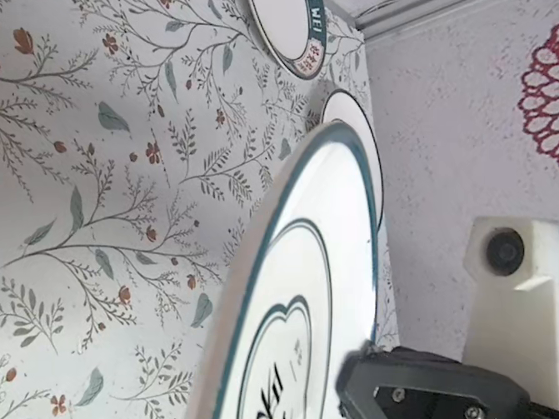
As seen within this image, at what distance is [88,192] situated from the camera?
0.360m

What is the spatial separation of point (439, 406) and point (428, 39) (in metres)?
0.742

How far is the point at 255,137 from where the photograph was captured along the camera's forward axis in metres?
0.569

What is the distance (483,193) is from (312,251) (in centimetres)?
72.6

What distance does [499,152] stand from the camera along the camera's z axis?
0.864 metres

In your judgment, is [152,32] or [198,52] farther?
[198,52]

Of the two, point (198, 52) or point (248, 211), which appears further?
point (248, 211)

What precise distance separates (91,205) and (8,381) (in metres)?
0.124

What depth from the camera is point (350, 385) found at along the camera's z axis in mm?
236

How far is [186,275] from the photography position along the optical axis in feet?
1.438

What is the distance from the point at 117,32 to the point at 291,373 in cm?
31.2

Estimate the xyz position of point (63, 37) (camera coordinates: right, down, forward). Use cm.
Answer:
(-14.7, -10.9, 36.4)

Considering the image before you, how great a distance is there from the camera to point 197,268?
0.453 meters

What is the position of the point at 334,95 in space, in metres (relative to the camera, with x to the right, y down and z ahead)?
(0.056, -0.126, 0.712)

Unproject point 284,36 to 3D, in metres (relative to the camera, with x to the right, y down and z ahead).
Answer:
(-0.002, -0.179, 0.653)

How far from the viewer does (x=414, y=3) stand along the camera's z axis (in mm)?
901

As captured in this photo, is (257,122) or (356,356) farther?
(257,122)

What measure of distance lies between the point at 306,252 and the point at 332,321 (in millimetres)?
47

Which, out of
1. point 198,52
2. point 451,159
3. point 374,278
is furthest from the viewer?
point 451,159

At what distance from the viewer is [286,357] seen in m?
0.182

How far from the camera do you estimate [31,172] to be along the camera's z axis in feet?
1.053

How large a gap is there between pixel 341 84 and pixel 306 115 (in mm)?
134

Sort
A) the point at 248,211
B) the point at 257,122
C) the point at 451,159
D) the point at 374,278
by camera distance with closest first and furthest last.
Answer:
the point at 374,278 < the point at 248,211 < the point at 257,122 < the point at 451,159
